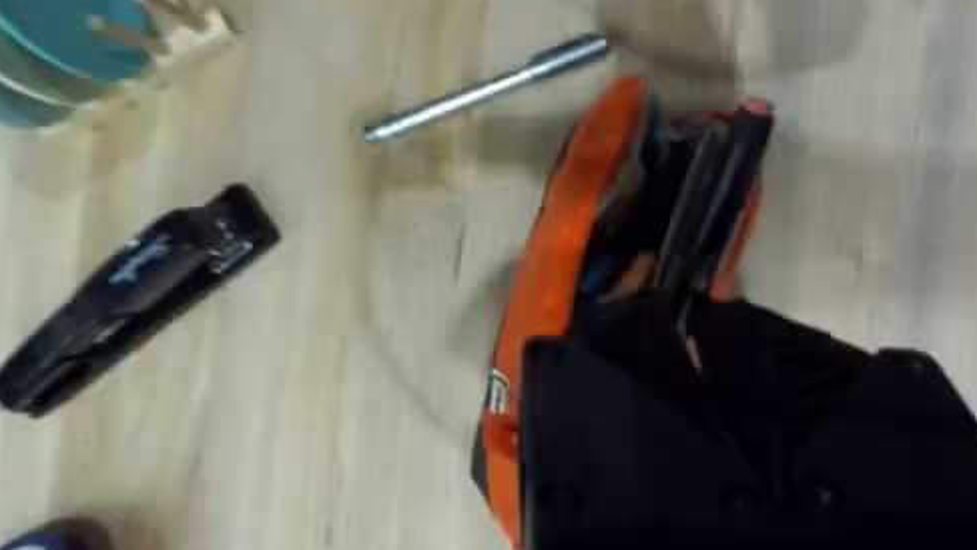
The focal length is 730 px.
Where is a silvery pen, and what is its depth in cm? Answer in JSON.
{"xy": [484, 91], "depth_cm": 39.8}
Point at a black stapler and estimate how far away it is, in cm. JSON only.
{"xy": [131, 296], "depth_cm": 36.8}
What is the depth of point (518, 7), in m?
0.400
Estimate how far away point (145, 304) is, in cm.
38.3
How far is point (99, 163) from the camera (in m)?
0.432
